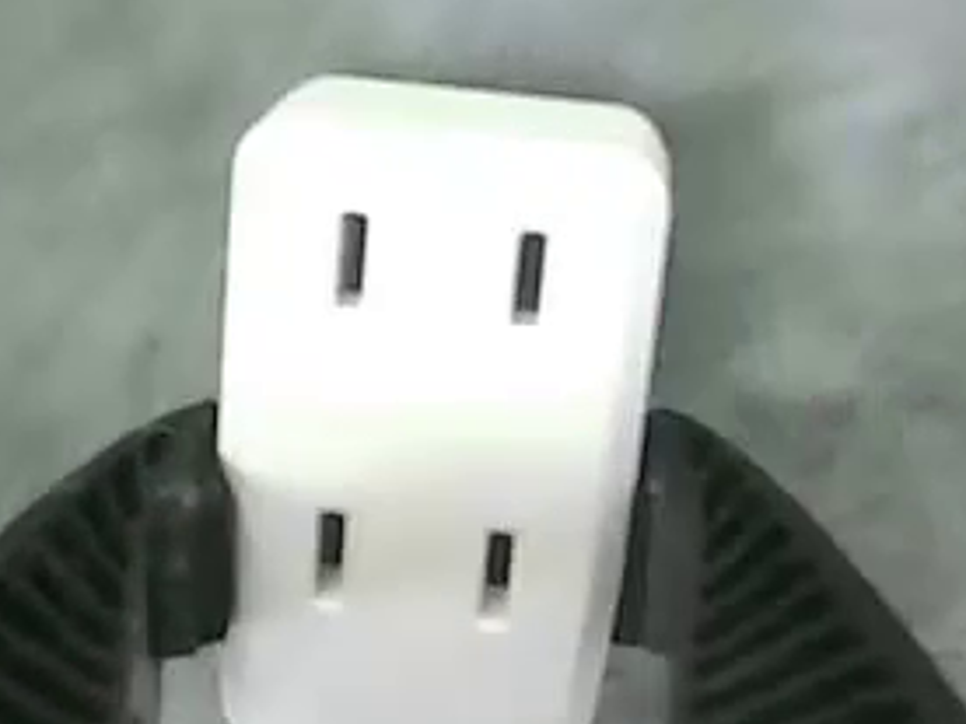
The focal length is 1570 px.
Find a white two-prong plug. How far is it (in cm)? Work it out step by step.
Location: (442, 250)
Endpoints: (220, 431), (634, 473)
Size in pixels = sqrt((634 - 220)**2 + (473 - 431)**2) = 416 px
Actual size ~ 3.1 cm
Distance = focal length * actual size / size in pixels = 1570 * 3.1 / 416 = 11.7 cm
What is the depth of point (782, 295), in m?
0.134
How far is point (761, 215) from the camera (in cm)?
13.2
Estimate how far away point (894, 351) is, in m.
0.135
